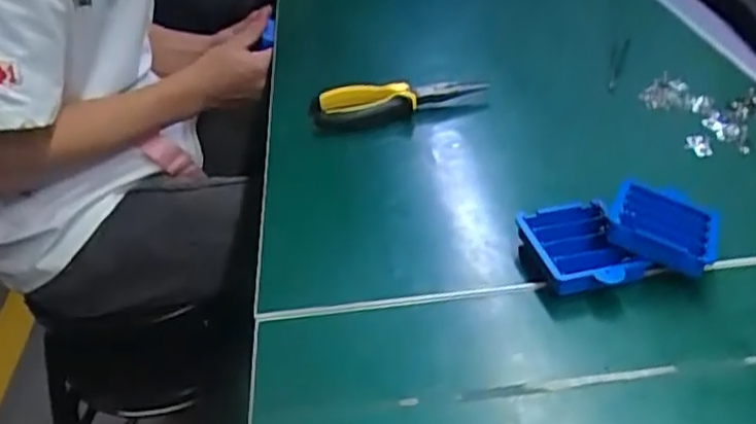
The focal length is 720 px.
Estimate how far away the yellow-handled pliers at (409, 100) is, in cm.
66.6
